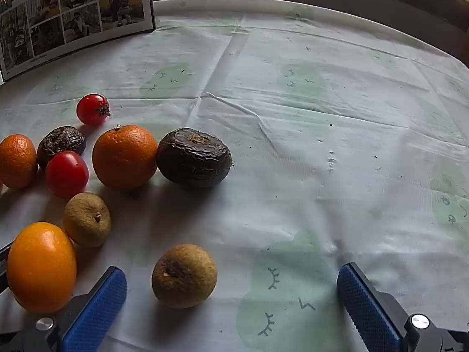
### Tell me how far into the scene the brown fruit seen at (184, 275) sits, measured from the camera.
9 centimetres

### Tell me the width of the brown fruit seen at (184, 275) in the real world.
3 centimetres

